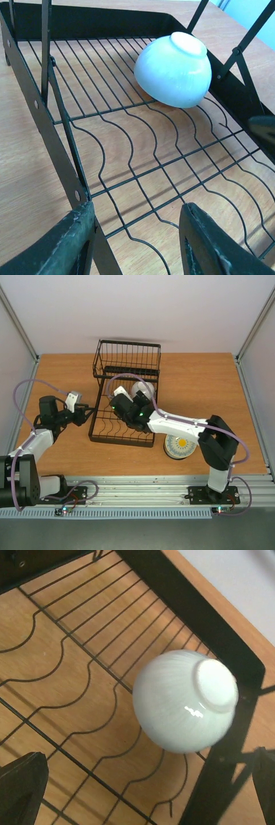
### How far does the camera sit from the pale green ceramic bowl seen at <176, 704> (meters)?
Somewhere near 0.204 m.

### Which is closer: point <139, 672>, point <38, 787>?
That would be point <38, 787>.

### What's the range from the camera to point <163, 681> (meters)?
Estimated at 0.213 m.

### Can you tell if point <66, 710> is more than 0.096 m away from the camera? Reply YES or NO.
YES

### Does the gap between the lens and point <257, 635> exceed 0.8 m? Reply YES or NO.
NO

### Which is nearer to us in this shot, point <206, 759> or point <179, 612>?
Point <206, 759> is nearer the lens.

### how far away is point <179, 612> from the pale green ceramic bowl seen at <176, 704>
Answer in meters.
Somewhere around 0.171 m.

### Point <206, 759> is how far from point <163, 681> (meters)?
Close to 0.115 m.

